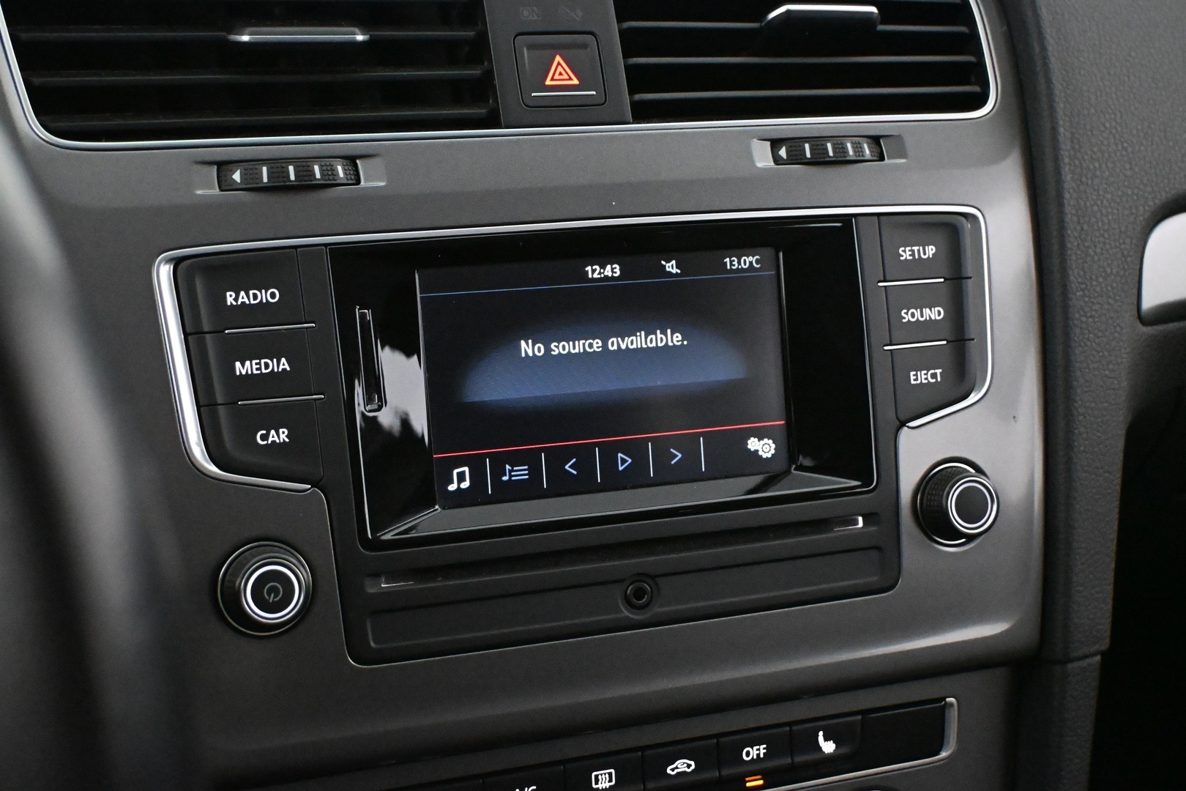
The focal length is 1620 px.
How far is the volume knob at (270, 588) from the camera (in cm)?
41.0
